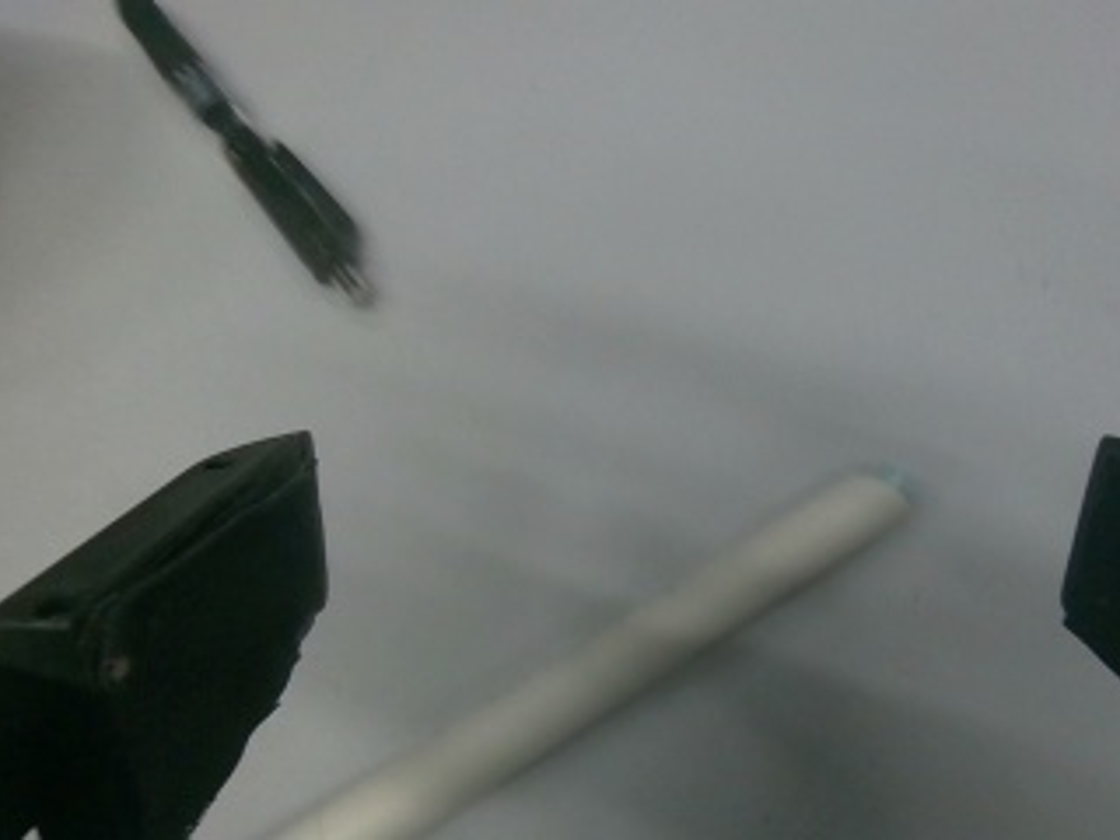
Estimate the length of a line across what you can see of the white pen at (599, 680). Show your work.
Actual size ≈ 1.2 cm
Endpoints: (579, 648), (616, 708)
Size in the image = √((616 - 579)² + (708 - 648)²) = 70 px
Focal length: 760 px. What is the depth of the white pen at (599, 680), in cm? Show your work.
Distance from the camera = focal length · actual size / size in the image = 760 · 1.2 / 70 = 13.0 cm
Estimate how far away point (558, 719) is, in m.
0.132
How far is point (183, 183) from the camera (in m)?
0.200
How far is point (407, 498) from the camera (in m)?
0.160
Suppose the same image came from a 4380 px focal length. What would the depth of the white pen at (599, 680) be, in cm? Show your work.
Distance from the camera = focal length · actual size / size in the image = 4380 · 1.2 / 70 = 75.1 cm
